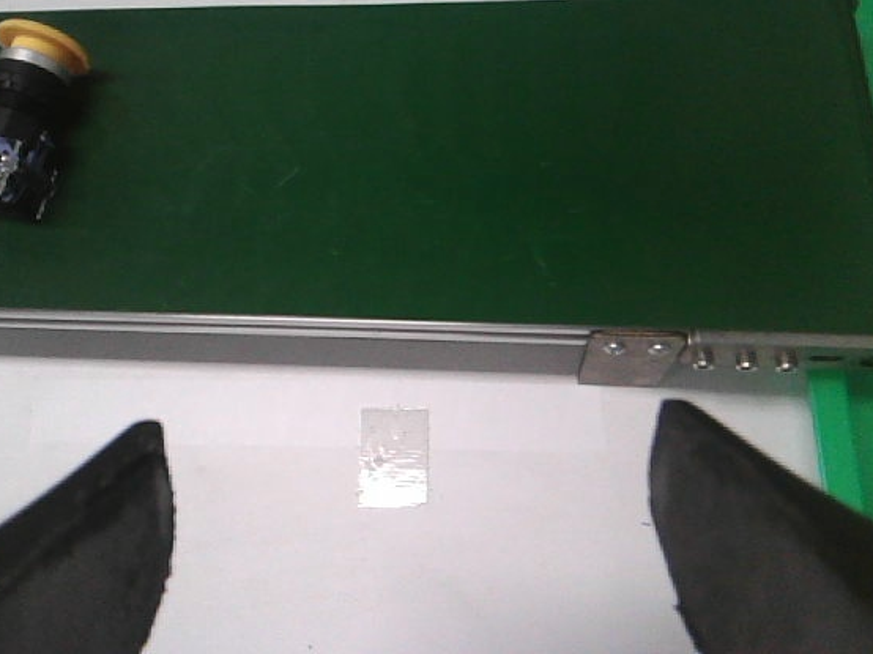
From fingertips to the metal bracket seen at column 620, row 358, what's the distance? ~8 inches
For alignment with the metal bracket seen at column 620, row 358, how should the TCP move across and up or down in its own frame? right: 3 inches and down: 3 inches
